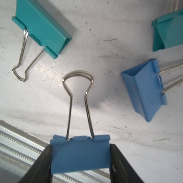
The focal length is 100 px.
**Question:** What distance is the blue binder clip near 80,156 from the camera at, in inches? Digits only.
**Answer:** 3.3

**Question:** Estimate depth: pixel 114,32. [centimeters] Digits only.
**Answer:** 10.1

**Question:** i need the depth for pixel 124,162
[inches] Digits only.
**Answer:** 2.9

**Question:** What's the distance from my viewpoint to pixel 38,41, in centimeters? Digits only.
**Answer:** 9.6

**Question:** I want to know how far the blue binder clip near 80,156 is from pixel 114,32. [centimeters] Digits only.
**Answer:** 10.8

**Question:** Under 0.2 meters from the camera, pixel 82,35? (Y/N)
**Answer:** Y.

